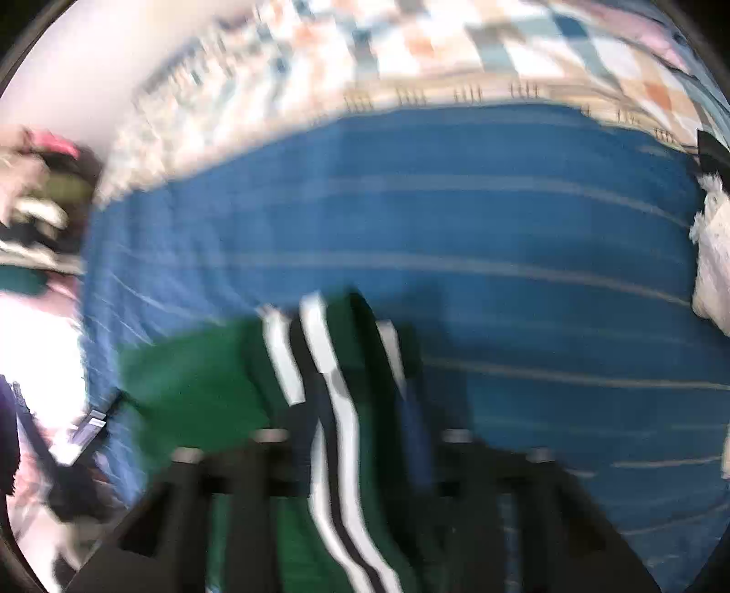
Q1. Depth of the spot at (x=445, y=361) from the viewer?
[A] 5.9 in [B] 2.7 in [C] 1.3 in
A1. A

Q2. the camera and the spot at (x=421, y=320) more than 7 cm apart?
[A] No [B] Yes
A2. B

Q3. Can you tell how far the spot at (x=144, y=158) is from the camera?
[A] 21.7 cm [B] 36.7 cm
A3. B

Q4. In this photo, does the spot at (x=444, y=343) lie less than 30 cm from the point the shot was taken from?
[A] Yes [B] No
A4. A

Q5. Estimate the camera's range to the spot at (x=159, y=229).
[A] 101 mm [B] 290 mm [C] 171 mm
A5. B

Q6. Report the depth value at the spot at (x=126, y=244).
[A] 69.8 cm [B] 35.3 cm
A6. B

